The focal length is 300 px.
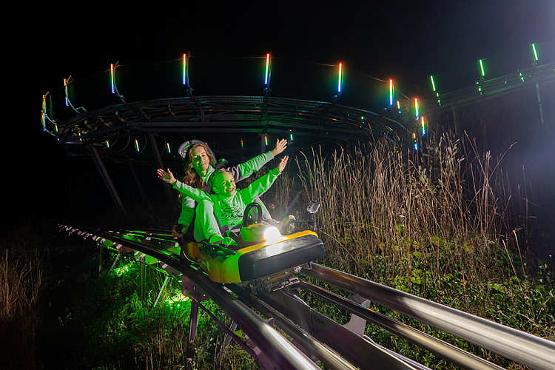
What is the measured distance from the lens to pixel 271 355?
41.8 inches

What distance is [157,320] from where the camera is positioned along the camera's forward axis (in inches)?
122

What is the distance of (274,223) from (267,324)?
89 cm

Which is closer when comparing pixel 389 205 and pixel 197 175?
pixel 197 175

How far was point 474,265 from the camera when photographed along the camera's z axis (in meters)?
2.32

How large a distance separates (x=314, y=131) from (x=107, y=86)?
614cm

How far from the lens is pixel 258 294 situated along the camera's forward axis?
6.16ft

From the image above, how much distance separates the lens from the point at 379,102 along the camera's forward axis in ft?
23.3

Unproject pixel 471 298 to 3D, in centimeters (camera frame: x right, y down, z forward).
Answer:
(135, 79, 206)

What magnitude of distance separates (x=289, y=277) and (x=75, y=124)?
9738 mm

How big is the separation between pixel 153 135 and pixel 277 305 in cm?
739

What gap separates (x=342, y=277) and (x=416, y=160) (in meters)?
2.74

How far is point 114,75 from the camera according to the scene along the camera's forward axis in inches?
271

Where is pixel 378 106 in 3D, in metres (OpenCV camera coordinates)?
(2.45, -1.89, 7.18)

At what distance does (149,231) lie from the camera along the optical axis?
5055 mm

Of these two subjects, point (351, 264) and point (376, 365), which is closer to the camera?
point (376, 365)

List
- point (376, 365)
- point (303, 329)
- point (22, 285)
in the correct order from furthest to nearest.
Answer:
point (22, 285) → point (303, 329) → point (376, 365)

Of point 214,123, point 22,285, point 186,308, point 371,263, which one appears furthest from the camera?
point 214,123

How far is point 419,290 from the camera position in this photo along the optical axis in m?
2.28

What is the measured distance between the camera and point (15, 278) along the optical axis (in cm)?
416

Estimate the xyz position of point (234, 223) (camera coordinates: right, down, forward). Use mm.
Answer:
(-304, 277, 2115)

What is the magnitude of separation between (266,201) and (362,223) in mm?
2995
